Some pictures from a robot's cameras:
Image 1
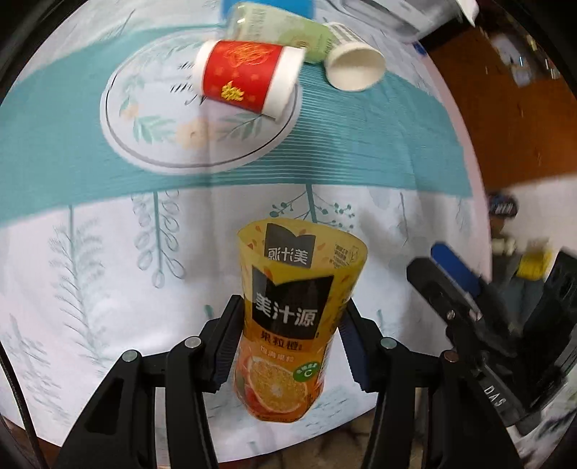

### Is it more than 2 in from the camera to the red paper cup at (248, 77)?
Yes.

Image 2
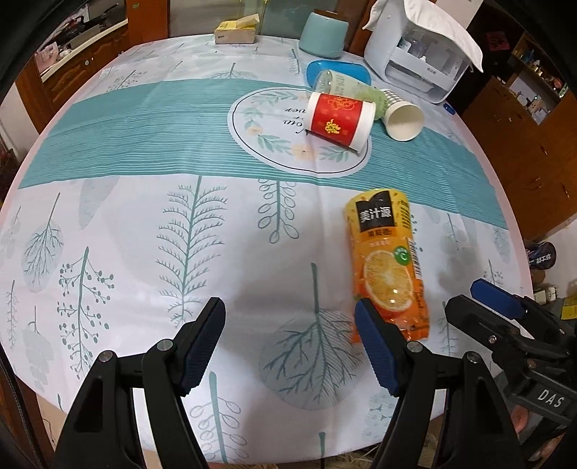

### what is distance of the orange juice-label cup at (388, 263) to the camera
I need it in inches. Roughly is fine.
Roughly 6 in.

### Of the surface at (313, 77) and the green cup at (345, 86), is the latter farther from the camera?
No.

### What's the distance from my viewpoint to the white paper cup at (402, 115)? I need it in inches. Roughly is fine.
Roughly 11 in.

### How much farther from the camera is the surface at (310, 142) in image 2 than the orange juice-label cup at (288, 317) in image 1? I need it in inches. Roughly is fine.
7 in.

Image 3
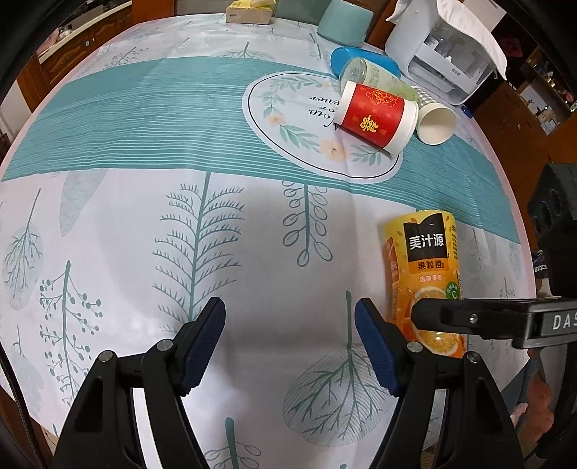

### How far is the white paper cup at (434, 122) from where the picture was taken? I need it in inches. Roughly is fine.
Roughly 9 in.

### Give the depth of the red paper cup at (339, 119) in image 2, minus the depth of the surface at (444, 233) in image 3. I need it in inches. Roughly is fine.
4 in.

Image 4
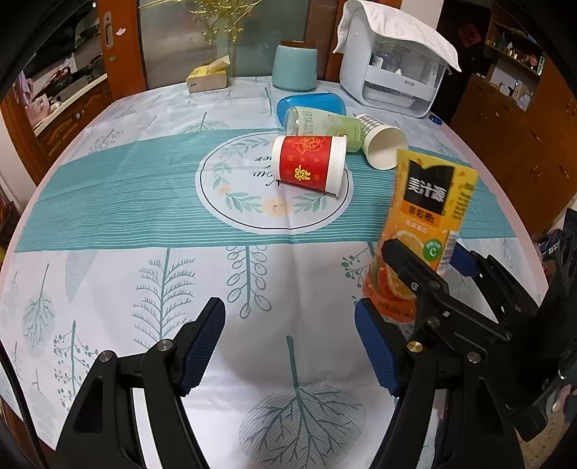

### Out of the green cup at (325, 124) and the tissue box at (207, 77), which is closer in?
The green cup.

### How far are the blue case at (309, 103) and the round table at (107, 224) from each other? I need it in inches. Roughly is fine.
Roughly 13 in.

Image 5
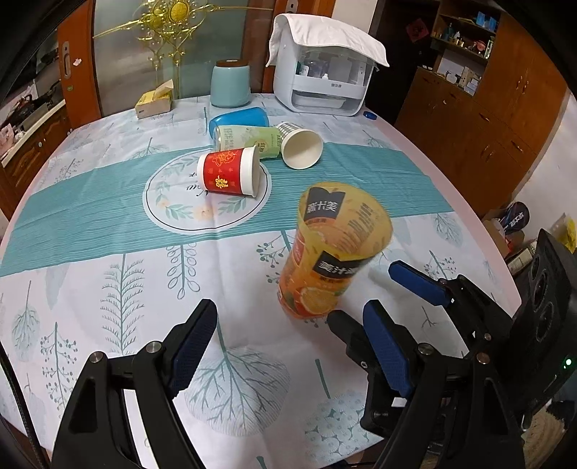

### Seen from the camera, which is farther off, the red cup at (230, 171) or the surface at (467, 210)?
The surface at (467, 210).

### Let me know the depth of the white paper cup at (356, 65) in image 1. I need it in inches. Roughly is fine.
Roughly 7 in.

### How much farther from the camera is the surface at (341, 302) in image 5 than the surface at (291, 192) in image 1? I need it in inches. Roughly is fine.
2 in.

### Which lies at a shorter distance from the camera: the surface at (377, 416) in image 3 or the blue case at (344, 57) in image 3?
The surface at (377, 416) in image 3.

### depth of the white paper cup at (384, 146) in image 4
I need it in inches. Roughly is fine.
Roughly 11 in.

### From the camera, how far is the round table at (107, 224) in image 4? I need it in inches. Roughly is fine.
Roughly 8 in.

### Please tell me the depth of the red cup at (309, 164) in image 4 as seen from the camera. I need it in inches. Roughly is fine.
Roughly 8 in.

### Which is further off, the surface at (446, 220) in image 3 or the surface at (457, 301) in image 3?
The surface at (446, 220) in image 3.

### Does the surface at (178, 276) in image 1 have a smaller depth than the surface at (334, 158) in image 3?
Yes.

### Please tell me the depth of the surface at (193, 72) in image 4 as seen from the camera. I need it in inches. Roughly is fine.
Roughly 16 in.

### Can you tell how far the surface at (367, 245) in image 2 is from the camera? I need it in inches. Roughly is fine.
Roughly 6 in.

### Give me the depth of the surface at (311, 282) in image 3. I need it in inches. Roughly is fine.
Roughly 6 in.

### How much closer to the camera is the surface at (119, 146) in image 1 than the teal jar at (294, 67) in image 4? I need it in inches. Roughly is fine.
11 in.

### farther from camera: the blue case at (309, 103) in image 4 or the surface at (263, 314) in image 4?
The blue case at (309, 103) in image 4.

